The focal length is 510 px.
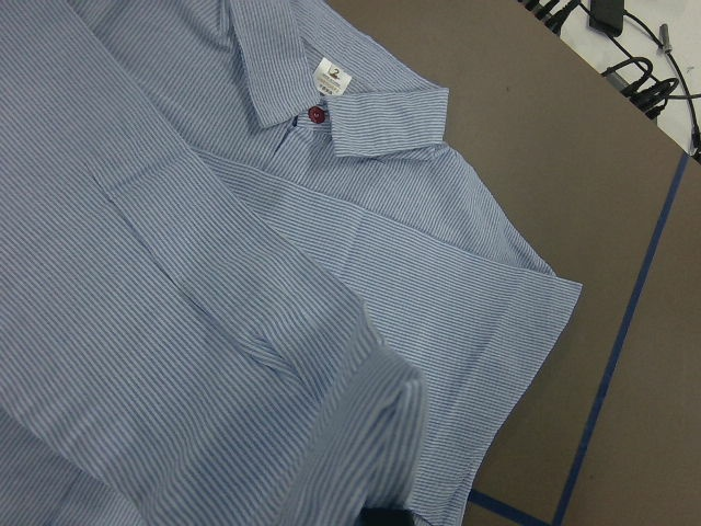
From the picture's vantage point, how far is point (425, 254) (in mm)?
398

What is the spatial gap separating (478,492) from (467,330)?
0.132m

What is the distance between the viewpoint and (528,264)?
43.9cm

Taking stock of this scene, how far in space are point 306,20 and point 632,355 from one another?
416mm

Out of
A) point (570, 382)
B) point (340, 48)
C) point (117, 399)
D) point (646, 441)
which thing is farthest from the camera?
point (646, 441)

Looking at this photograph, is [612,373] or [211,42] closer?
[211,42]

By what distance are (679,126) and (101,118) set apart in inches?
27.66

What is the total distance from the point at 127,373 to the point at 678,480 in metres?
0.517

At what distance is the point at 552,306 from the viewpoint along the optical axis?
41.8cm

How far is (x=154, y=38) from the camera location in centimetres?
33.2

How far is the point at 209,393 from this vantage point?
0.933 ft

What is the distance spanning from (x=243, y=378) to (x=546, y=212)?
0.309 metres

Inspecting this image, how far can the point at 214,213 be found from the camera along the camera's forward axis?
0.322m

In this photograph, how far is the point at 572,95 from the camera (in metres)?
0.474

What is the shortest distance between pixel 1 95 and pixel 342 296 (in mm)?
231

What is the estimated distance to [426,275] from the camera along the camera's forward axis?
397mm

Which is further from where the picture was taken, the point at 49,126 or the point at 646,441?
the point at 646,441

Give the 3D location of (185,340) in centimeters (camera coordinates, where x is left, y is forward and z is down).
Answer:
(9.6, 29.5, 4.3)

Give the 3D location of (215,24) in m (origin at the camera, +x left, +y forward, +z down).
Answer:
(0.091, 0.342, -0.162)

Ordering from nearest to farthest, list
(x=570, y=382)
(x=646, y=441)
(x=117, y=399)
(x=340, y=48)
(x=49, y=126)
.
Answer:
(x=117, y=399)
(x=49, y=126)
(x=340, y=48)
(x=570, y=382)
(x=646, y=441)

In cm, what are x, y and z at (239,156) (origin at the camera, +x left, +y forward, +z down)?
(7.6, 34.8, -7.5)

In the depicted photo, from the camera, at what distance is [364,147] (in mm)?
374

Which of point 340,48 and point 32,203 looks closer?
point 32,203
